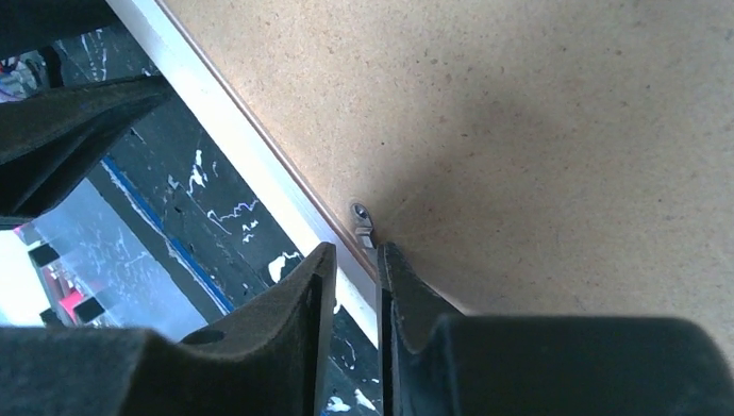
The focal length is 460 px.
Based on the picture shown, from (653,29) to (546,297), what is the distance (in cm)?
7.1

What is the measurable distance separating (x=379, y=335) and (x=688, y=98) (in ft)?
0.385

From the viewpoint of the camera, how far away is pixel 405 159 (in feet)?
0.422

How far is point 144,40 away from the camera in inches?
6.78

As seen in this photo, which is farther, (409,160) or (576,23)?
(409,160)

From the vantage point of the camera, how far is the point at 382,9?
0.109 metres

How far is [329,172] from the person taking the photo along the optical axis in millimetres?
152

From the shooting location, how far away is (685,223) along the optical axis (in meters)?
0.091

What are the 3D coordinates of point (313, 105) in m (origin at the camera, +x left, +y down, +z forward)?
(0.016, -0.031, 0.141)

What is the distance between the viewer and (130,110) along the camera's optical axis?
0.178 meters

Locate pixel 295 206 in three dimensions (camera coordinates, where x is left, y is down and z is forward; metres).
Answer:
(0.026, 0.000, 0.168)

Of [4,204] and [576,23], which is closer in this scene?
[576,23]

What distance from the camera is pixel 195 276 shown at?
0.320m

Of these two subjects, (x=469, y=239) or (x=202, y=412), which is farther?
(x=469, y=239)

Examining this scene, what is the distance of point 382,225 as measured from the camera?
14.8 centimetres

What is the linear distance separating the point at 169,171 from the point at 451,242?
0.622 feet

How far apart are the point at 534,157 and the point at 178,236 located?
0.865 feet

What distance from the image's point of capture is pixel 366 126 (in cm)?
13.1

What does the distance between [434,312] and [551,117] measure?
4.9cm

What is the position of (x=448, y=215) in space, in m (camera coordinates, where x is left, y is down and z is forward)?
(-0.023, 0.002, 0.129)

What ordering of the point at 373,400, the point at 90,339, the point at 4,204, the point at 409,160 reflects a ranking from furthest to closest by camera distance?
the point at 373,400 → the point at 4,204 → the point at 409,160 → the point at 90,339

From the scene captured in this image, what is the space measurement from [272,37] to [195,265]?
0.217 m

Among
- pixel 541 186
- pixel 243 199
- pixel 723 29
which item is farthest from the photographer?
pixel 243 199
